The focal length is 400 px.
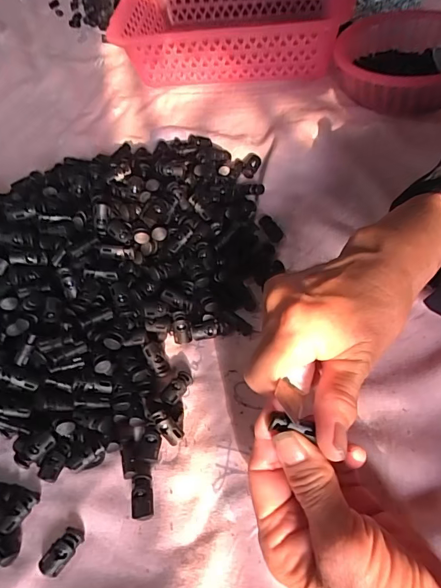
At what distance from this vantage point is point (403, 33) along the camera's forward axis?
1.733ft

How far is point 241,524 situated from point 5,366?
0.197 m

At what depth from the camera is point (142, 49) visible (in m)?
0.543

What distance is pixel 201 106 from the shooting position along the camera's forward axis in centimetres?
55.5

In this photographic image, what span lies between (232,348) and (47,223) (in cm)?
18.5

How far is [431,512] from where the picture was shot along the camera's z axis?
0.220m

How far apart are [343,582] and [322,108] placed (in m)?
0.491

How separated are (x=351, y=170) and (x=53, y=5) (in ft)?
2.325

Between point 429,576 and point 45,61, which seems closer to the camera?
point 429,576

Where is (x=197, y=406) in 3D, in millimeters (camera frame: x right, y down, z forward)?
(-17, 85, 291)

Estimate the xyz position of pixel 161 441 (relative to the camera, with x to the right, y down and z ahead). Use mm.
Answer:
(-41, 105, 274)

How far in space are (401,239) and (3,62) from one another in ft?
2.282

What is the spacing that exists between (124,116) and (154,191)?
0.741 ft

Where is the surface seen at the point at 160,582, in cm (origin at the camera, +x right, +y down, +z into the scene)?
(-3.5, 16.9, 21.9)

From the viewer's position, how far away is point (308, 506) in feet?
0.588

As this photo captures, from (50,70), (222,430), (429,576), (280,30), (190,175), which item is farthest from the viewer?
(50,70)

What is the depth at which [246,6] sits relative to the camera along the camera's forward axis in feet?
2.102

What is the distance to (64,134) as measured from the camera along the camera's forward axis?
1.755 ft

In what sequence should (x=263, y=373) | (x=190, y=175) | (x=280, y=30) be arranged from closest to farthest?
1. (x=263, y=373)
2. (x=190, y=175)
3. (x=280, y=30)

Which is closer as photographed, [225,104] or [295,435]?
[295,435]

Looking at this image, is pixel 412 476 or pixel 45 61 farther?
pixel 45 61

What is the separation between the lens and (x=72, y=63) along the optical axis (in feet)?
2.202

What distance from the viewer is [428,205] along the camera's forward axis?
26.8 centimetres
